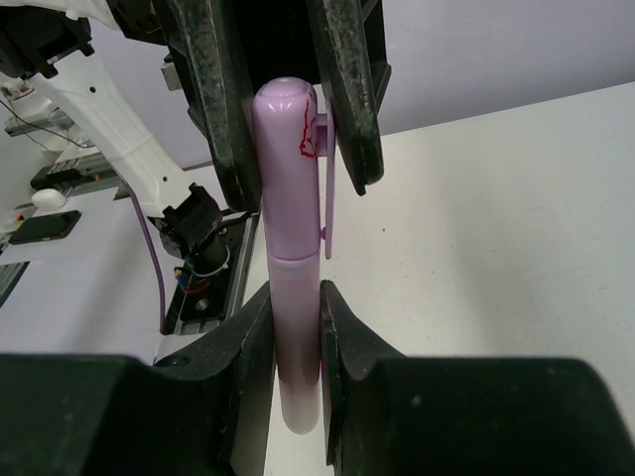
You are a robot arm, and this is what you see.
Check: the spot at (139, 67) nearer than 56 cm to camera? Reply YES or NO. NO
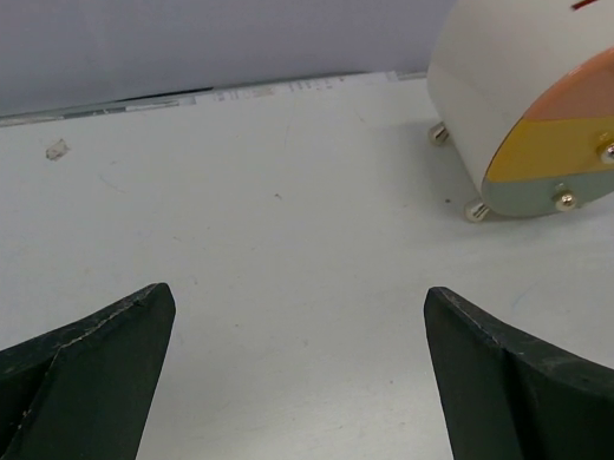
Check: the spot at (242, 405) nearer than 70 cm to camera? Reply YES or NO. YES
